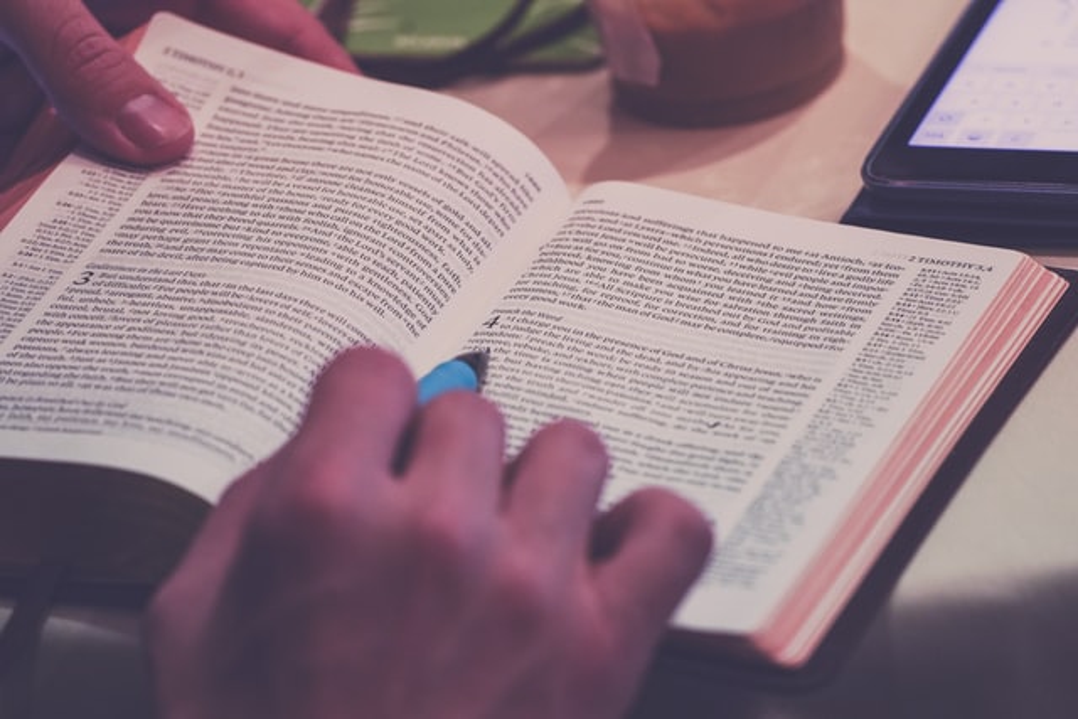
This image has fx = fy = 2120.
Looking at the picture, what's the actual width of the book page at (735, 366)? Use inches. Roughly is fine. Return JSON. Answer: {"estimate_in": 5}
